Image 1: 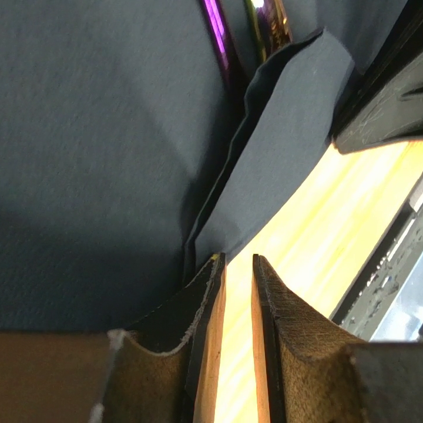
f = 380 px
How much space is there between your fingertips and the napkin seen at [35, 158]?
Around 3.3 in to the napkin seen at [35, 158].

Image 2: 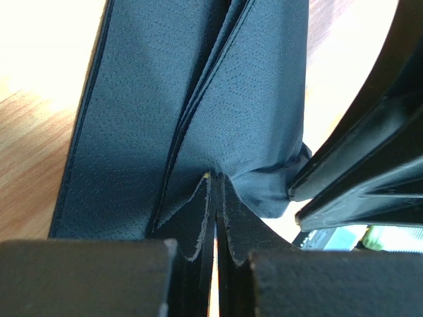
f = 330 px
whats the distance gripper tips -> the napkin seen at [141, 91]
Around 2.5 in to the napkin seen at [141, 91].

